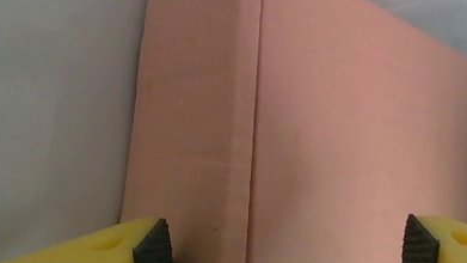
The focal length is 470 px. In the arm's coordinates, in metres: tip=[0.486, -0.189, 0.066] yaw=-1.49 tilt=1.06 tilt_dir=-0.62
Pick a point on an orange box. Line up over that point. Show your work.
Orange box: at (303, 120)
Where the gripper would land: (275, 239)
Error right in the picture ≈ 0.009 m
Error up in the picture ≈ 0.025 m
Picture right, in the arm's axes = (cos(yaw), sin(yaw)) = (cos(-1.49), sin(-1.49)) = (0.081, -0.997)
Picture up, in the arm's axes = (-sin(yaw), cos(yaw)) = (0.997, 0.081)
Move = error right × picture right + error up × picture up = 0.009 × (0.081, -0.997) + 0.025 × (0.997, 0.081) = (0.026, -0.007) m
Target = tip + move = (0.486, -0.189) + (0.026, -0.007) = (0.512, -0.196) m
Distance to move = √(0.026² + (-0.007)²) = 0.027 m
Already lined up (within 0.02 m)? 0.027 ≥ 0.02, so no
